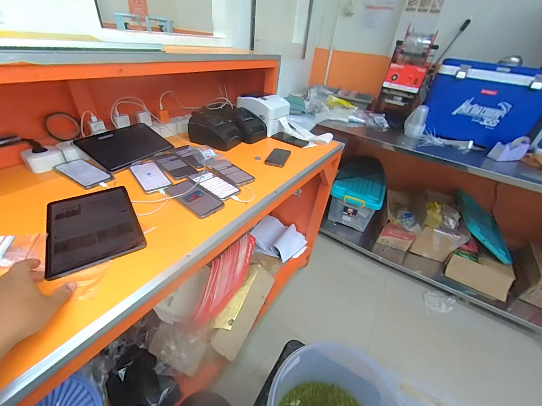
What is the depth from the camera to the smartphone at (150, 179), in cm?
71.4
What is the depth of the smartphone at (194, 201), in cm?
64.5
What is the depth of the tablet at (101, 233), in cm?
52.8
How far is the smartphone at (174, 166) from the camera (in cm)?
78.3
